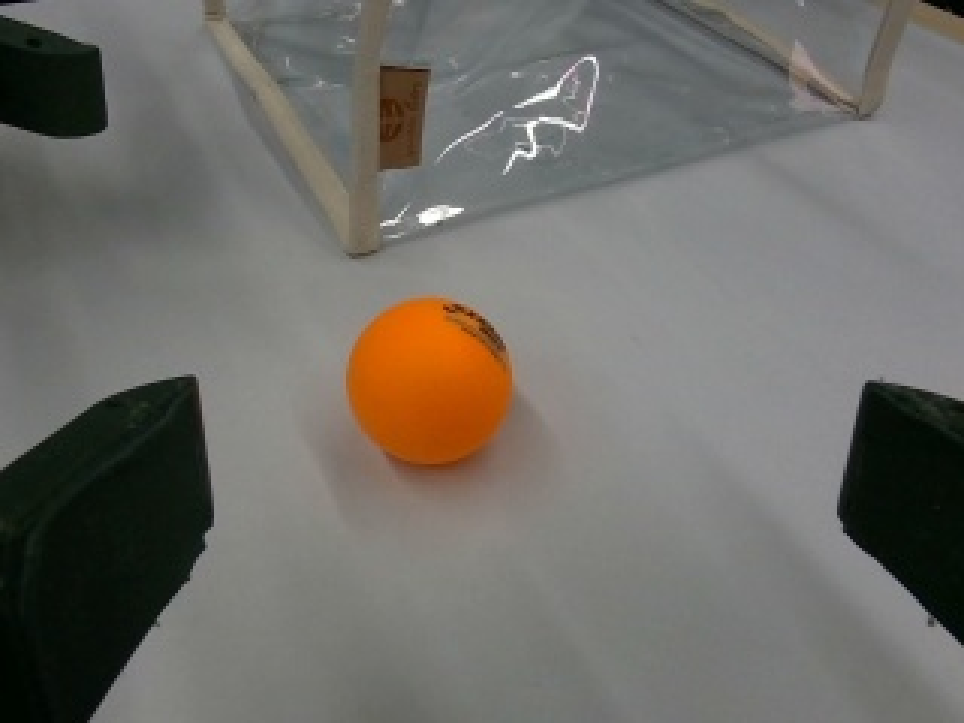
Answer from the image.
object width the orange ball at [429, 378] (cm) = 3.8
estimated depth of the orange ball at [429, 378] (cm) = 14.3
